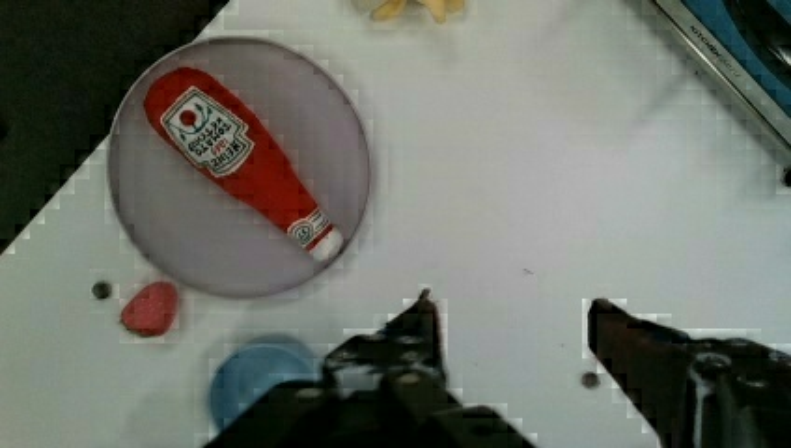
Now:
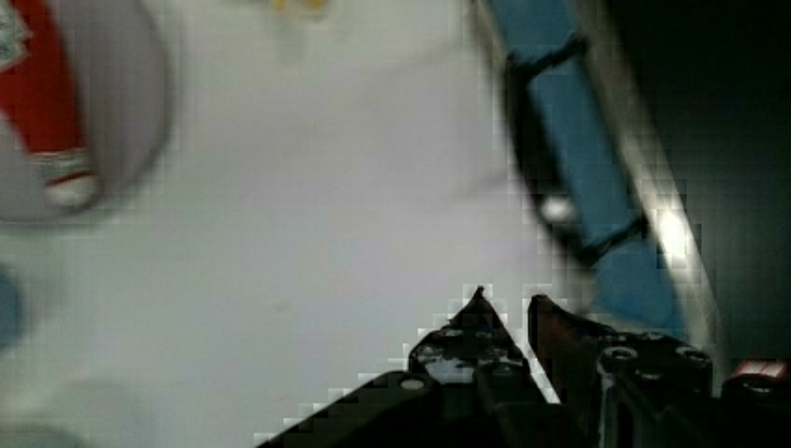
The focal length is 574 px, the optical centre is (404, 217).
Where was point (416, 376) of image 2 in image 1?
on the gripper
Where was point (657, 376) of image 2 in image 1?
on the gripper
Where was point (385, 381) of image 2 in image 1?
on the gripper
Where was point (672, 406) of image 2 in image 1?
on the gripper
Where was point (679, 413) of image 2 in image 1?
on the gripper
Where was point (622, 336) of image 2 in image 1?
on the gripper
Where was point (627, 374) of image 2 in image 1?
on the gripper
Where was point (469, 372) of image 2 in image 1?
on the gripper
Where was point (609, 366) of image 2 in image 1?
on the gripper
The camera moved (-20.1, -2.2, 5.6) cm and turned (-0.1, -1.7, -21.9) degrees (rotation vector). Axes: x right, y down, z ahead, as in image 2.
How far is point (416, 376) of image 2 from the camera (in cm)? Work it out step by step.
Same point in image 1: it moves with the camera, so can't triangulate
Depth by eye ≈ 11.3 cm
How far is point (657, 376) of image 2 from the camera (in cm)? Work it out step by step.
Same point in image 1: it moves with the camera, so can't triangulate
Depth by eye ≈ 11.8 cm
